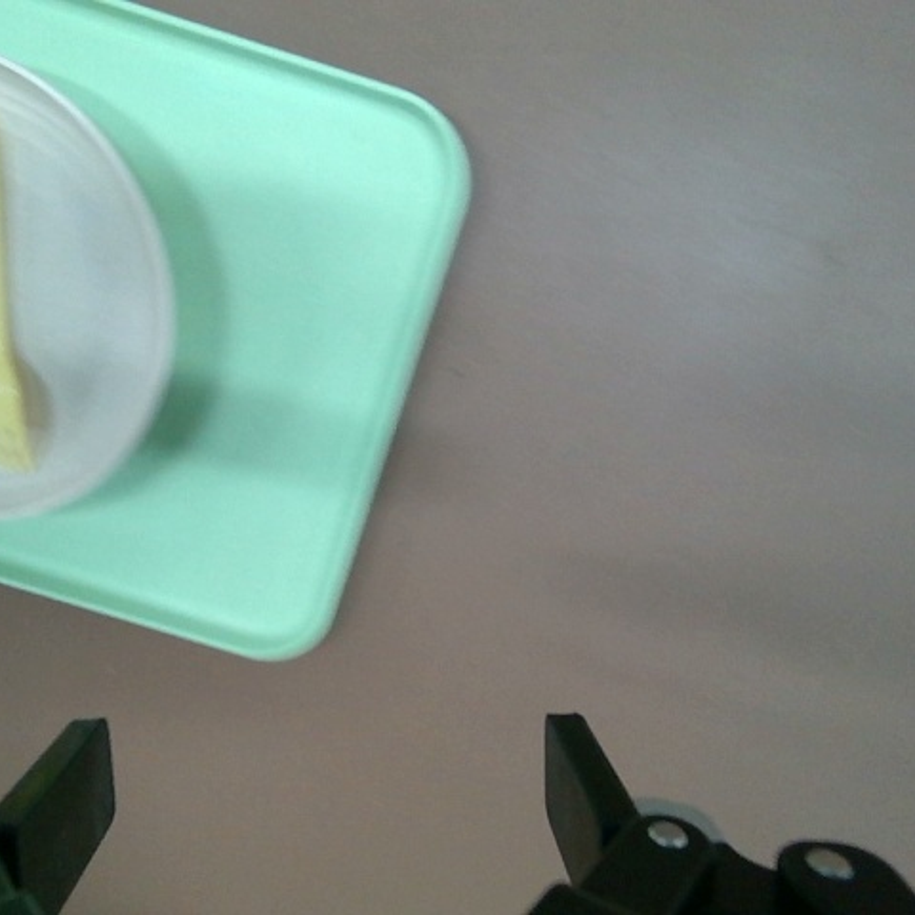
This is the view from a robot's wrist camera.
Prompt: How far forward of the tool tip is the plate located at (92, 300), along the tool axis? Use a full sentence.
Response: Only counting the approach direction, the plate located at (92, 300) is forward of the fingertip plane by 17.2 centimetres.

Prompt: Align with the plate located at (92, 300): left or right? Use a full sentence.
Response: Measured against the claw, the plate located at (92, 300) lies left.

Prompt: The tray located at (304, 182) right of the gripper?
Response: No

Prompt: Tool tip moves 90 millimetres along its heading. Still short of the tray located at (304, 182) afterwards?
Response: Yes

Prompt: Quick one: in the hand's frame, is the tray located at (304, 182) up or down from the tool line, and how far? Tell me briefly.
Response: It's 15.6 centimetres up.

